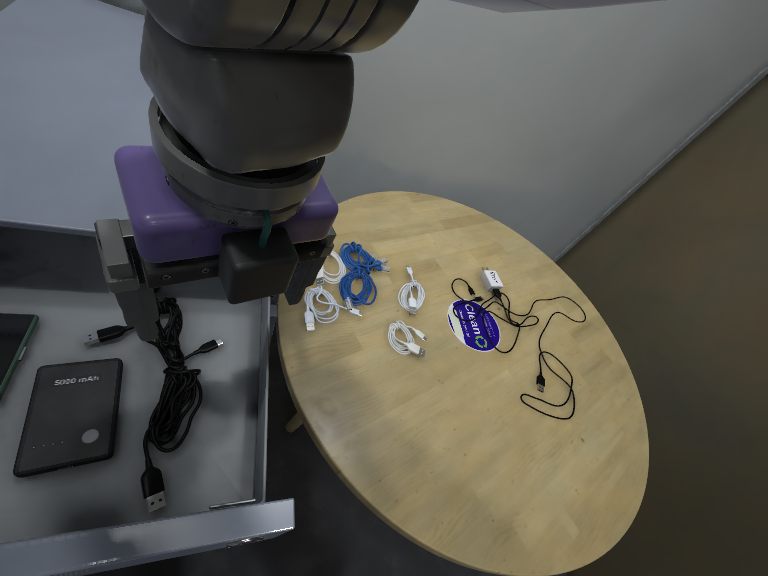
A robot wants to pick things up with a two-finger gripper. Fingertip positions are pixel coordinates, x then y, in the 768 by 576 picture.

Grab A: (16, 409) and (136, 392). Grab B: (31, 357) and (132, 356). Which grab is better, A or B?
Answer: A

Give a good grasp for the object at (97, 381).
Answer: [[12, 424], [134, 405]]

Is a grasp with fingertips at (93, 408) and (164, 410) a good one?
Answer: No

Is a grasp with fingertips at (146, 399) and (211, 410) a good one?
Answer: Yes

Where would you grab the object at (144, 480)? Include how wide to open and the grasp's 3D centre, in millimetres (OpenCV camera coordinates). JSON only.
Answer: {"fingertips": [[132, 433], [201, 435]], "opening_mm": 58, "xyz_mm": [-210, 142, 330]}

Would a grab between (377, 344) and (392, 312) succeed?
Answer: No

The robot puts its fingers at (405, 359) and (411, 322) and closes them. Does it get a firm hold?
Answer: Yes

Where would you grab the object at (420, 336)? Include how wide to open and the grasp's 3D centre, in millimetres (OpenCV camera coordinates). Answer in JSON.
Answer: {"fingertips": [[400, 357], [411, 323]], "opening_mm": 78, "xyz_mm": [39, 91, 597]}

